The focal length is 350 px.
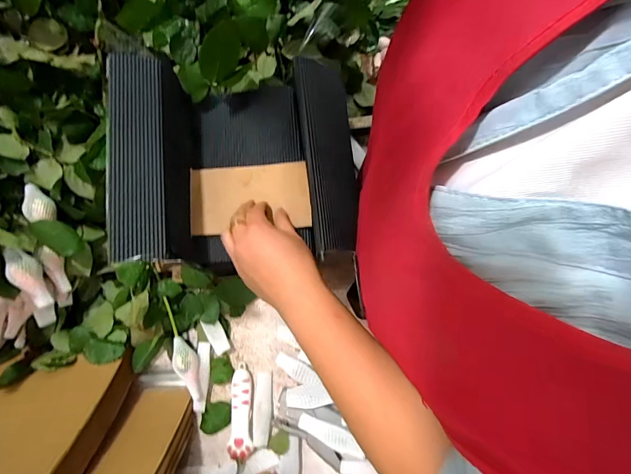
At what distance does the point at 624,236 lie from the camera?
0.390ft

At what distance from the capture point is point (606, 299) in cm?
12.2

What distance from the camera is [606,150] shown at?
120mm

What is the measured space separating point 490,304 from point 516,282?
0.016 metres

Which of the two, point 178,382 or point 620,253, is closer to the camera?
point 620,253

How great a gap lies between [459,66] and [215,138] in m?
0.350

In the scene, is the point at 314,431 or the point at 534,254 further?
the point at 314,431

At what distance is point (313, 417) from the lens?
0.444 metres

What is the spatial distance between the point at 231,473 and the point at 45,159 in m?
0.478

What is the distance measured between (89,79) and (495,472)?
25.52 inches

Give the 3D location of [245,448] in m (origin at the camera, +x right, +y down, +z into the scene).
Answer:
(-0.092, 0.276, 0.452)

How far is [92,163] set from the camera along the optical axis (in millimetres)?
442

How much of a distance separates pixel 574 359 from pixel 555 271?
0.033 metres

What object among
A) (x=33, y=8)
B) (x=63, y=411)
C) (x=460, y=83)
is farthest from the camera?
(x=33, y=8)

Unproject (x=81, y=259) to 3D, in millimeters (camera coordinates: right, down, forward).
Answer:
(-321, 30, 473)

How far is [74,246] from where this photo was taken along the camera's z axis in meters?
0.440

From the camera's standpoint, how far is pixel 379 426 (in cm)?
27.3

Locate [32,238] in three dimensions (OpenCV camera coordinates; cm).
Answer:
(-35.6, 0.2, 43.5)

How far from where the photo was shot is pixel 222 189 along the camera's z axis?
1.328ft

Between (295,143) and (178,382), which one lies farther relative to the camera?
(178,382)

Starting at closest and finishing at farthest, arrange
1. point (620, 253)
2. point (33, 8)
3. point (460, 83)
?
point (620, 253) < point (460, 83) < point (33, 8)

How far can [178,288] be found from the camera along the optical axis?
1.543 ft

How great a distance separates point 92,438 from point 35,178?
0.323m
